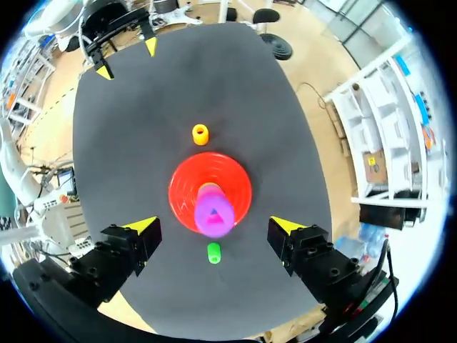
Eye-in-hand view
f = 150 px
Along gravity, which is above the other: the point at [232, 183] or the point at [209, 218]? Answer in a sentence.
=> It's the point at [209, 218].
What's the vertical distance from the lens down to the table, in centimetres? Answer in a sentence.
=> It's 31.7 cm up.
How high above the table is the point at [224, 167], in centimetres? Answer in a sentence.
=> It's 2.0 cm up.
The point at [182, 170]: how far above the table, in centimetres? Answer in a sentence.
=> It's 2.0 cm up.
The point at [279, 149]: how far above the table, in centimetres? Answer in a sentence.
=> Its height is 0.0 cm.
